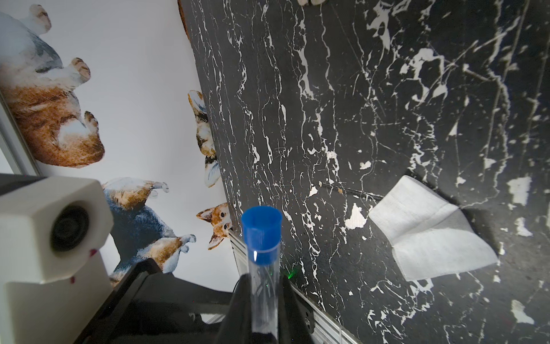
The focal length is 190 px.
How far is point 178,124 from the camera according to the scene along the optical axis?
1.886 ft

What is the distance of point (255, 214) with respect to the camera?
7.6 cm

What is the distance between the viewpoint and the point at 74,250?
7.9 cm

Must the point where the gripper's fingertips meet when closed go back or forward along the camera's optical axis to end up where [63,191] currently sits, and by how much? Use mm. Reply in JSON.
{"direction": "back", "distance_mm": 20}

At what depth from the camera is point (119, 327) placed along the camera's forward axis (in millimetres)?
96

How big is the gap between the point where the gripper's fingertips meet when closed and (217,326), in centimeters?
3.9

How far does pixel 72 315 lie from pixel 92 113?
1.742 feet

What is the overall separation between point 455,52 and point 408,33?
39 mm

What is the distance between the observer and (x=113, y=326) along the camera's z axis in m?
0.095

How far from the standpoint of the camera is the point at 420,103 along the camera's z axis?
0.564 feet

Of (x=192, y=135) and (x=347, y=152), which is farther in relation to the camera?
(x=192, y=135)

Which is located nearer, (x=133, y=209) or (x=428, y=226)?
(x=428, y=226)

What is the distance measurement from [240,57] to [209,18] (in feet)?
0.446

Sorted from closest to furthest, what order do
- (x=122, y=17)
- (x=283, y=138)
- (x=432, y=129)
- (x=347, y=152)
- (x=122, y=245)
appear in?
(x=432, y=129) → (x=347, y=152) → (x=283, y=138) → (x=122, y=17) → (x=122, y=245)

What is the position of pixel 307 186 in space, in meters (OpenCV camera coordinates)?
(0.067, 0.019, 0.318)

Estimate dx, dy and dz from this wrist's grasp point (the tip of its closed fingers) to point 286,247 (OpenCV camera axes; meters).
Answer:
(0.043, 0.102, 0.333)

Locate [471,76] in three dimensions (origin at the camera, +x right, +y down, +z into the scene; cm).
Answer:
(15.3, -6.8, 14.4)

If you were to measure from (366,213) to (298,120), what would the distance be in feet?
0.503

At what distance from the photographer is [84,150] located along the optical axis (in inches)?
18.10

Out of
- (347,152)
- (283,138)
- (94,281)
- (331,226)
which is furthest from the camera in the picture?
(283,138)

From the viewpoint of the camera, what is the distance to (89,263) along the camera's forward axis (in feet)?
0.325

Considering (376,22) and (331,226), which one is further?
(331,226)

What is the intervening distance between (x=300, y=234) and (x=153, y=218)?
44.6 centimetres

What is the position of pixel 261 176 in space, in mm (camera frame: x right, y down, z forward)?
(-12, 4, 424)

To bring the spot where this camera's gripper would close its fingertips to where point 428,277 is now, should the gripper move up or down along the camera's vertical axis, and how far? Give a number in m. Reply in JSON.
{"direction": "down", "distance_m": 0.046}

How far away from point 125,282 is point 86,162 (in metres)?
0.493

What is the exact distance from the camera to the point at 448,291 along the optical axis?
7.83 inches
